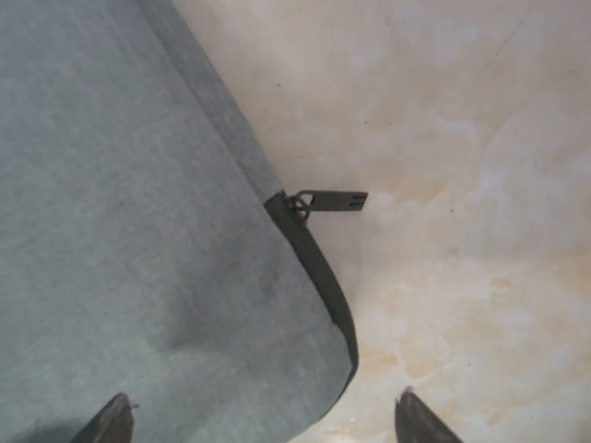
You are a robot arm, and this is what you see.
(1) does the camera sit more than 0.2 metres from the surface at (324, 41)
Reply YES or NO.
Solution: NO.
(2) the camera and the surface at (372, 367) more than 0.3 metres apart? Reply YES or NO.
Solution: NO.
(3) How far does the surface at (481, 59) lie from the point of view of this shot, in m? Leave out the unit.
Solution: 0.134
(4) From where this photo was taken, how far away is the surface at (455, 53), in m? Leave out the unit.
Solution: 0.134
